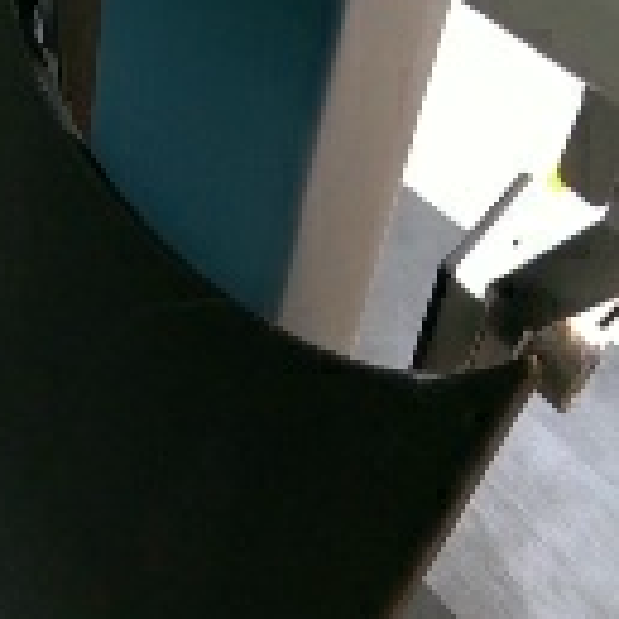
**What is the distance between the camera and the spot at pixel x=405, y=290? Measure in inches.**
17.4

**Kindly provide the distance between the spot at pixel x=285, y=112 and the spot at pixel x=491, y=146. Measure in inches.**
20.6

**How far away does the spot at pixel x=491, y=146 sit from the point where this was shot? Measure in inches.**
23.9

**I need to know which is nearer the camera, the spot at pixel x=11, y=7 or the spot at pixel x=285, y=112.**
spot at pixel x=285, y=112

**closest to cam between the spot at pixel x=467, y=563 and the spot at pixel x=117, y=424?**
spot at pixel x=117, y=424

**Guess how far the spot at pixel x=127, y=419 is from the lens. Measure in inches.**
4.6

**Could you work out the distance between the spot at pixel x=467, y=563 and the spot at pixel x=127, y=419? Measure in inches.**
9.8

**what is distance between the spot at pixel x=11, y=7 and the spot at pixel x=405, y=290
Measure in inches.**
12.5

